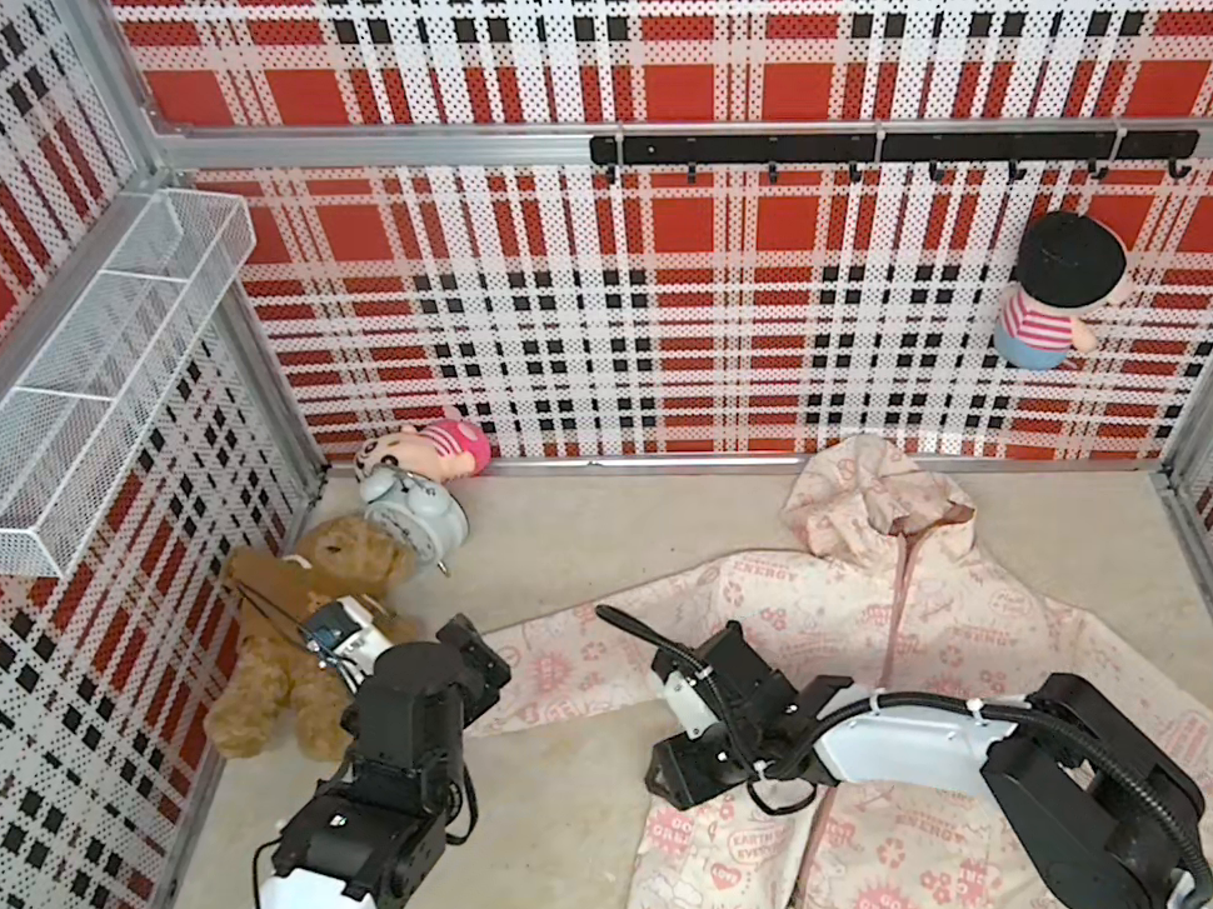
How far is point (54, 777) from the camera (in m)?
0.794
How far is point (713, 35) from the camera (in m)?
0.855
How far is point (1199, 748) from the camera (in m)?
0.962
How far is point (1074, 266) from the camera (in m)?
0.940
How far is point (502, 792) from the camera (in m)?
0.947
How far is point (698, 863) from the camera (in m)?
0.884
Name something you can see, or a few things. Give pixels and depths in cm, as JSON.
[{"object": "white wire mesh basket", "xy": [13, 500], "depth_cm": 69.3}, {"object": "black-haired striped doll", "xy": [1067, 261], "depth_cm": 94.2}, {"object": "pink plush doll", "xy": [443, 449], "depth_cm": 117.7}]
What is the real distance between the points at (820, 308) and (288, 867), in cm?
84.2
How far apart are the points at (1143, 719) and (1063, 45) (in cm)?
67.9
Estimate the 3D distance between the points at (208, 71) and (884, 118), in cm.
65.4
